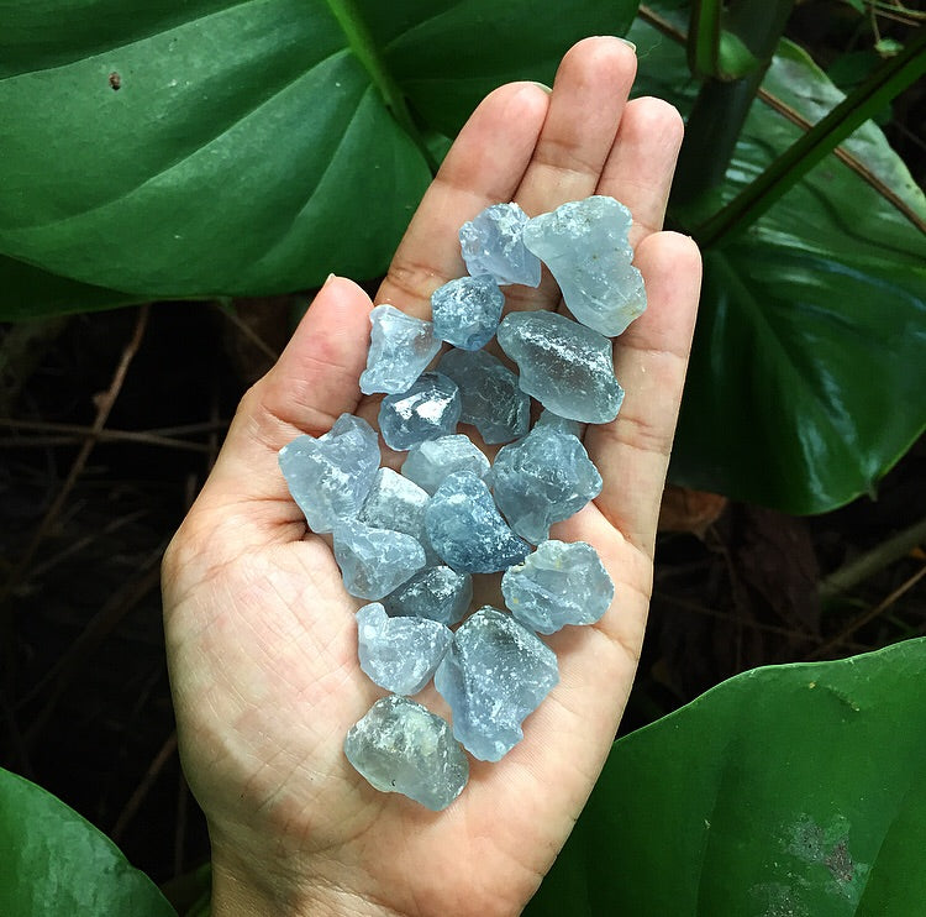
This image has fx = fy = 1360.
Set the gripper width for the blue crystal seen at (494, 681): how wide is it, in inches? It measures about 0.9 in.
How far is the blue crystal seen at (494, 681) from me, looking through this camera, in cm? Close to 25.6 cm.
